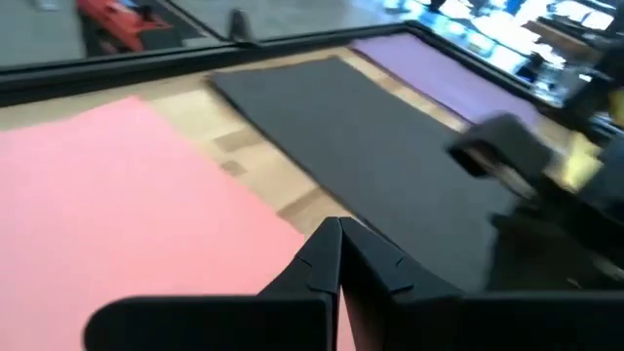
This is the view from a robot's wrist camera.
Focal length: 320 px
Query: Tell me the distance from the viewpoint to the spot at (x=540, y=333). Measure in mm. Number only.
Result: 37
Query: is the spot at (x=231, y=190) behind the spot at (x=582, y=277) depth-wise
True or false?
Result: true
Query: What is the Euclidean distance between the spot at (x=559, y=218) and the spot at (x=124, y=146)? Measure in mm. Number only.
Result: 269
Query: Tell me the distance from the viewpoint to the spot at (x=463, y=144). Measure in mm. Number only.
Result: 159
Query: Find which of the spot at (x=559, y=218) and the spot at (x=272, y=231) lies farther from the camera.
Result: spot at (x=272, y=231)
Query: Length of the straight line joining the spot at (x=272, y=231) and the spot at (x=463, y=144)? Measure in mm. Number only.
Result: 129
